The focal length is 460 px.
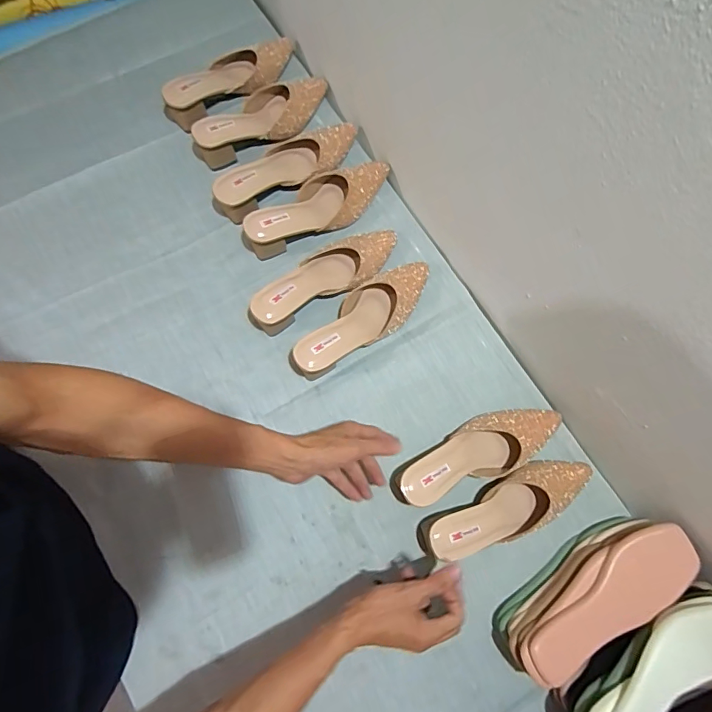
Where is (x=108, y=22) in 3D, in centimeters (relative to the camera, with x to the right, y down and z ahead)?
(-48.2, -64.8, 89.0)

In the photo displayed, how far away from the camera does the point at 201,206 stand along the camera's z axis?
77.5cm

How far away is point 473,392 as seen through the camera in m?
0.697

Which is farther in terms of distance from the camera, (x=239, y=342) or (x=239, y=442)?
(x=239, y=342)

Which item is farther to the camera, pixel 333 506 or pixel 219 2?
pixel 219 2

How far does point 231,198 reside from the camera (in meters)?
0.701

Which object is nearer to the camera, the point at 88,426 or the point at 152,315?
the point at 88,426

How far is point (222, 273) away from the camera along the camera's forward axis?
74.2cm

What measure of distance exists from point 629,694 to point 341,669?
344 millimetres

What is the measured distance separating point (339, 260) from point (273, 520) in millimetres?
400

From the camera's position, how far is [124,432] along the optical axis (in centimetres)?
41.6

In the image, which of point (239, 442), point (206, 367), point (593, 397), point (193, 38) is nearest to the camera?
point (239, 442)

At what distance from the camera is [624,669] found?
1.794ft

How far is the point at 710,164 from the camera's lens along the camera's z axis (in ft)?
1.042

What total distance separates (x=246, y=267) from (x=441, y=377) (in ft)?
1.181

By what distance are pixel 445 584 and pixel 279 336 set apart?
0.413m

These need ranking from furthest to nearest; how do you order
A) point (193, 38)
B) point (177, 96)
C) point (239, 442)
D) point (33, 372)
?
point (193, 38) > point (177, 96) > point (239, 442) > point (33, 372)

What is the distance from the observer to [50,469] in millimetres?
618

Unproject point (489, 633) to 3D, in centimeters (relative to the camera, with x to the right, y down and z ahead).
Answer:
(18.4, 38.0, 62.7)

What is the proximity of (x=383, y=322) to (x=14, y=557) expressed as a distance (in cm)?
50.3

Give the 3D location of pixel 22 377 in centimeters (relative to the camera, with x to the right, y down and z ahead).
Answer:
(-25.8, 1.7, 35.5)

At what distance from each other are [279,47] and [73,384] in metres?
0.745

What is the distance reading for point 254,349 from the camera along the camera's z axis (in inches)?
27.87
